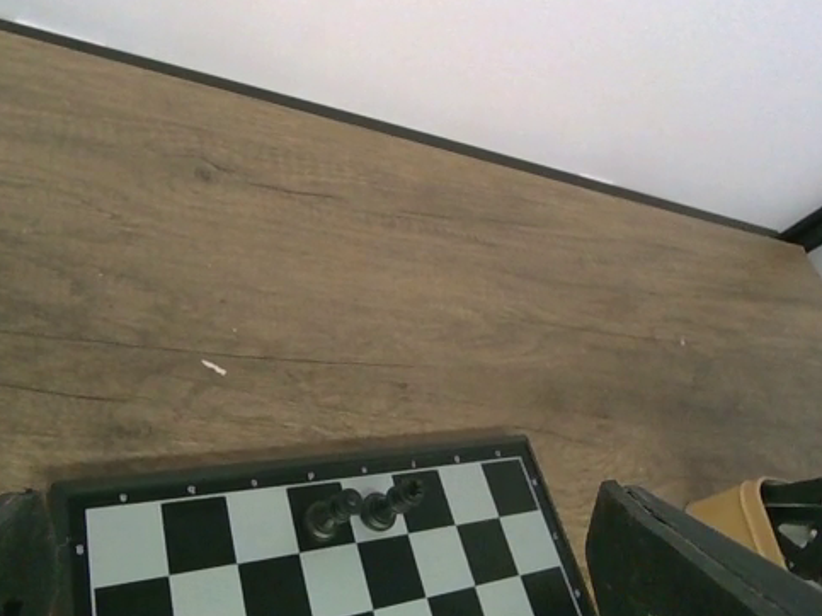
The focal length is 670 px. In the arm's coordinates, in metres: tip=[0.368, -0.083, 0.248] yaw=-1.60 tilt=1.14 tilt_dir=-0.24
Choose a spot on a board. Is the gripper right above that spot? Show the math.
Board: pixel (199, 582)
Spot straight below the gripper: below the image
Offset right in the image ≈ 0.038 m
Offset up in the image ≈ 0.045 m
Image right, in the arm's axes = (cos(yaw), sin(yaw)) = (cos(-1.60), sin(-1.60)) = (-0.029, -1.000)
Image up, in the arm's axes = (-sin(yaw), cos(yaw)) = (1.000, -0.029)
Move = offset right · image right + offset up · image up = 0.038 · (-0.029, -1.000) + 0.045 · (1.000, -0.029) = (0.044, -0.039) m
Target = tip + move = (0.368, -0.083) + (0.044, -0.039) = (0.412, -0.122) m
Length of the move = √(0.044² + (-0.039)²) = 0.059 m
Lined up (within 0.02 m)? 0.059 ≥ 0.02, so no
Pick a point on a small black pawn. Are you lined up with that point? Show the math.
Small black pawn: pixel (382, 509)
Spot straight below the gripper: below the image
Offset right in the image ≈ 0.125 m
Offset up in the image ≈ 0.086 m
Image right, in the arm's axes = (cos(yaw), sin(yaw)) = (cos(-1.60), sin(-1.60)) = (-0.029, -1.000)
Image up, in the arm's axes = (-sin(yaw), cos(yaw)) = (1.000, -0.029)
Move = offset right · image right + offset up · image up = 0.125 · (-0.029, -1.000) + 0.086 · (1.000, -0.029) = (0.082, -0.127) m
Target = tip + move = (0.368, -0.083) + (0.082, -0.127) = (0.450, -0.210) m
Length of the move = √(0.082² + (-0.127)²) = 0.151 m
Lined up (within 0.02 m)? 0.151 ≥ 0.02, so no
